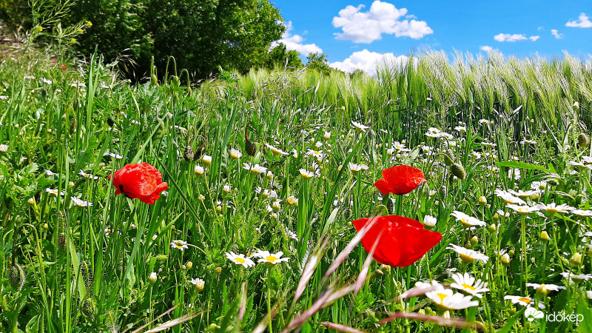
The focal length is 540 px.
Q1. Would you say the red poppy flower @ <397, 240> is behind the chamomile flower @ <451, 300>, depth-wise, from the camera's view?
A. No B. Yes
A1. B

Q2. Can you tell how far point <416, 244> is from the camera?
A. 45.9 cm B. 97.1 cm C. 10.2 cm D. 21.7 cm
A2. A

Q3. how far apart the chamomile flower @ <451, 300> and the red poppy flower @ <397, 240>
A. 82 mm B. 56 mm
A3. A

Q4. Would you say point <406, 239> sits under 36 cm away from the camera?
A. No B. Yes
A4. A

